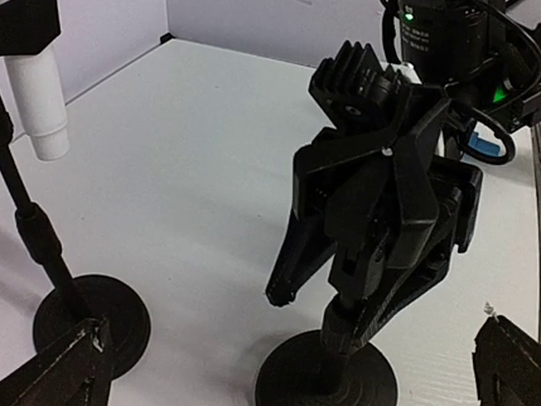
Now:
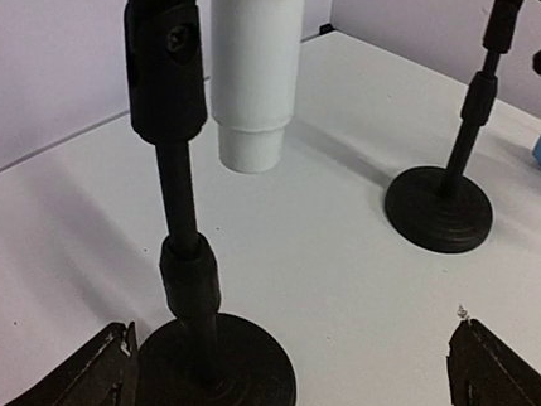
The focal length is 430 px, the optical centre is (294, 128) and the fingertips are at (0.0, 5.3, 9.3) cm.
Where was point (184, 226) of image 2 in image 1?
[21, 197]
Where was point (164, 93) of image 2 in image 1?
out of view
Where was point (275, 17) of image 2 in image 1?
[36, 72]
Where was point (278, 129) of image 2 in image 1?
[58, 130]
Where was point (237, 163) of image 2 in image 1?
[43, 155]
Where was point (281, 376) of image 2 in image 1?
[135, 310]
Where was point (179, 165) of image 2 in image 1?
[7, 160]
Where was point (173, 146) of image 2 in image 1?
[0, 150]
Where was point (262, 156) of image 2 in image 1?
[54, 148]
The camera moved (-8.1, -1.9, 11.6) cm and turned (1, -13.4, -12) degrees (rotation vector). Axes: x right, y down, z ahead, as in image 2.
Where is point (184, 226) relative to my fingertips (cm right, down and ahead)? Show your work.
In image 1: (21, 197)
Lens distortion: large, but it mostly cancels out here
Without the rotation = (21, 197) rotated by (-1, 13.4, 12) degrees = (137, 154)
Parallax in y = 154 - 226 = -72 px
Pixels from centre = 154 - 128 = 26 px
Depth = (focal length · move down - pixels from centre · move ahead) / parallax = (430 · (-1.9) - 26 · 11.6) / (-72) = (-817 - 301.6) / (-72) = -1118.6 / (-72) = 15.5 cm
Right of the camera ≈ -4.1 cm
Down from the camera ≈ 3.7 cm
From the fingertips = (right, down, depth) - fingertips = (-4.1, 3.7, 15.5) - (0.0, 5.3, 9.3) = (-4.1, -1.6, 6.2) cm
Between the fingers? no
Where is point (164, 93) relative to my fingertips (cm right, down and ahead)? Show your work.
In image 1: out of view, so can't triangulate
Estimated depth ≈ 11.5 cm
Right of the camera = (x - centre x) · depth / focal length = (164 - 294) · 11.5 / 430 = -3.5 cm
Down from the camera = (y - centre y) · depth / focal length = (93 - 128) · 11.5 / 430 = -0.9 cm
From the fingertips = (right, down, depth) - fingertips = (-3.5, -0.9, 11.5) - (0.0, 5.3, 9.3) = (-3.5, -6.2, 2.2) cm
Between the fingers? no
